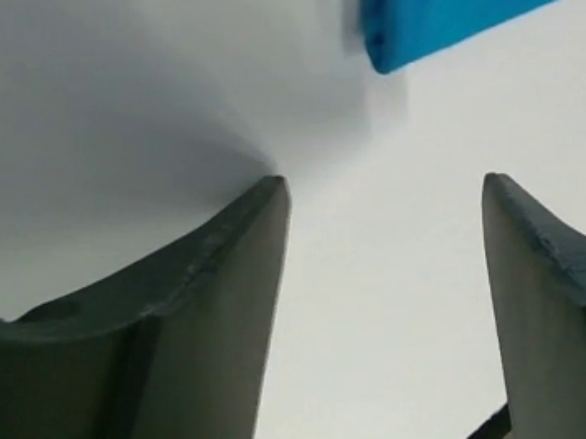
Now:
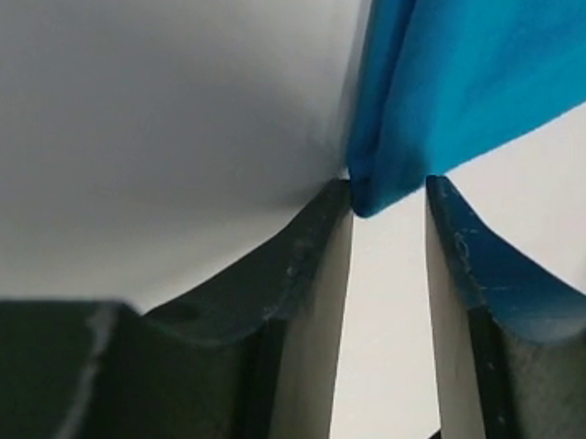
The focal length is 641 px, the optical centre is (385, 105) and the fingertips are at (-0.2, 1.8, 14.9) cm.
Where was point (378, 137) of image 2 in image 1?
out of view
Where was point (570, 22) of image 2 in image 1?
out of view
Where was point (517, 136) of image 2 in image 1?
[548, 0]
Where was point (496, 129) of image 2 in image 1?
out of view
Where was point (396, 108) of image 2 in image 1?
out of view
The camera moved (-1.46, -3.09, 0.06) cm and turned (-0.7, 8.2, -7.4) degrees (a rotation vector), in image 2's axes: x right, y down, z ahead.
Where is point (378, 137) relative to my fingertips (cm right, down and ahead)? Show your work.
Match in image 1: out of view, so can't triangulate
Estimated depth ~ 13.8 cm
Right of the camera = (x - centre x) * depth / focal length = (378 - 385) * 13.8 / 641 = -0.2 cm
Down from the camera = (y - centre y) * depth / focal length = (137 - 105) * 13.8 / 641 = 0.7 cm
From the fingertips = (right, down, depth) - fingertips = (-0.2, 0.7, 13.8) - (-0.2, 1.8, 14.9) = (0.0, -1.1, -1.1) cm
Is that point where the fingertips would close? maybe
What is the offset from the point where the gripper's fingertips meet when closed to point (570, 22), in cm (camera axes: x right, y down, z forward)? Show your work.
Match in image 1: out of view, so can't triangulate
Estimated depth ~ 16.3 cm
Right of the camera = (x - centre x) * depth / focal length = (570 - 385) * 16.3 / 641 = 4.7 cm
Down from the camera = (y - centre y) * depth / focal length = (22 - 105) * 16.3 / 641 = -2.1 cm
From the fingertips = (right, down, depth) - fingertips = (4.7, -2.1, 16.3) - (-0.2, 1.8, 14.9) = (4.9, -3.9, 1.4) cm
Is that point where the fingertips would close? no
